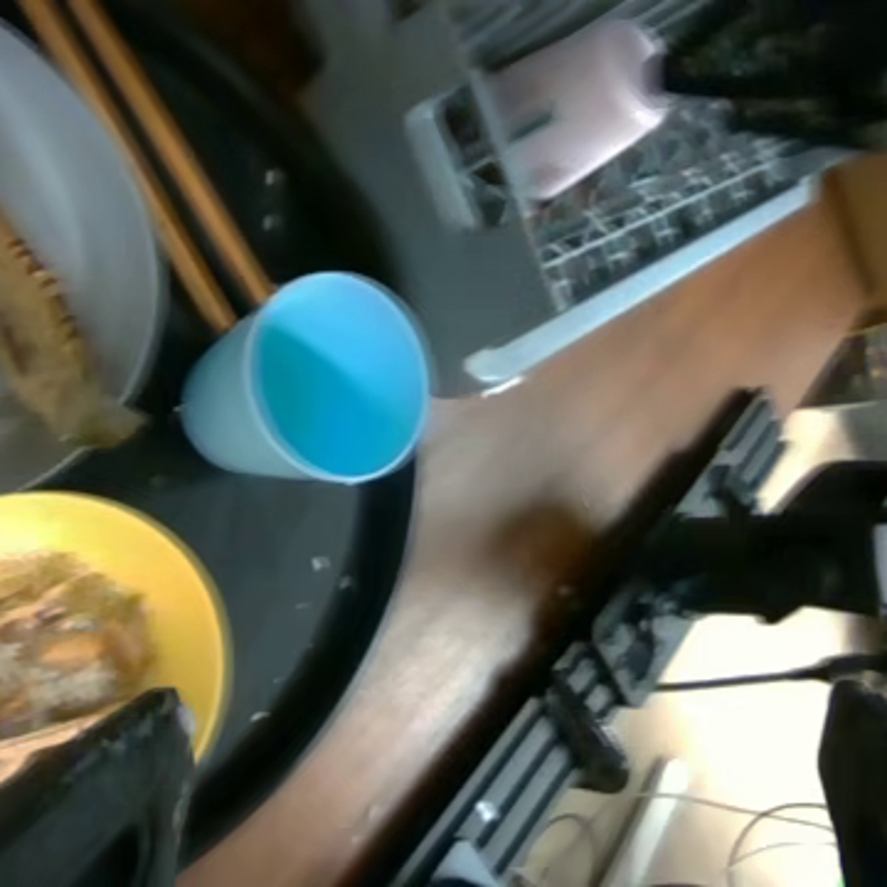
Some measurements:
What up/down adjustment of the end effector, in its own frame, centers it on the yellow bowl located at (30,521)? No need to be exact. 7 centimetres down
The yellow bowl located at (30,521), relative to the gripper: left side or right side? left
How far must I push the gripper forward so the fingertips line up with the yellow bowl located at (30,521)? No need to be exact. 16 centimetres
